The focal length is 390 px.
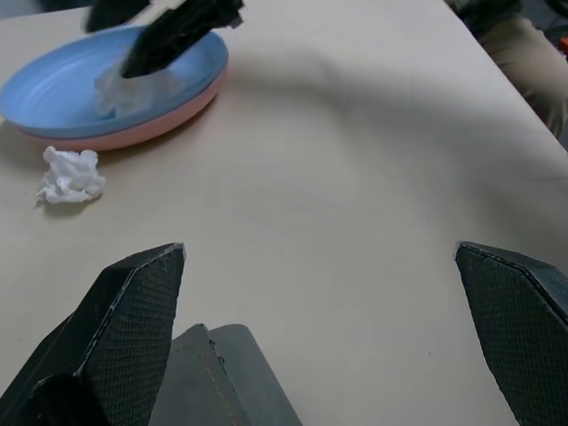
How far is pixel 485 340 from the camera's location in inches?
3.41

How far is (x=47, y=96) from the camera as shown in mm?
352

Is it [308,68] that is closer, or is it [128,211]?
[128,211]

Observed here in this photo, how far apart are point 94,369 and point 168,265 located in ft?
0.112

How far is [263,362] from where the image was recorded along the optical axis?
15.5 cm

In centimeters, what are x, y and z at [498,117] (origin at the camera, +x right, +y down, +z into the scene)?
(15.5, -6.9, 27.9)

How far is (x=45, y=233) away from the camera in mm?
247

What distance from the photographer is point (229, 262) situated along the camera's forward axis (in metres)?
0.213

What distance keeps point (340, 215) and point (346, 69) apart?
0.583 ft

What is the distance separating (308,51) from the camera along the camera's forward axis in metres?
0.378

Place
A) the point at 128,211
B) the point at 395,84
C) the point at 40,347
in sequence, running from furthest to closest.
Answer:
the point at 395,84
the point at 128,211
the point at 40,347

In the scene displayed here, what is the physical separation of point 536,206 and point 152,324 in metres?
0.221

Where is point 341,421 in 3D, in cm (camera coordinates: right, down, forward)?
(2.3, 8.3, 15.1)

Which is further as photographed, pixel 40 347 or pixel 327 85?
pixel 327 85

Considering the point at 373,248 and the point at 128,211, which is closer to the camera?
the point at 373,248

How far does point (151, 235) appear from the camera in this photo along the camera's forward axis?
23.5cm

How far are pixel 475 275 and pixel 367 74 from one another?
283 millimetres

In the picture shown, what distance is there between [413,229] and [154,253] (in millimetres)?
162

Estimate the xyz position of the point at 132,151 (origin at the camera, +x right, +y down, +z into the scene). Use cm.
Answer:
(-11.5, -4.7, 29.5)

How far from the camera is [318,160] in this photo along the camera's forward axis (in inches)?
10.37

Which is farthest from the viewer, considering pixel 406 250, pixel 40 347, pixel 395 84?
pixel 395 84

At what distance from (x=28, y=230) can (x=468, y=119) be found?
1.022 ft

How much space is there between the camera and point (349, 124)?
28.8 centimetres
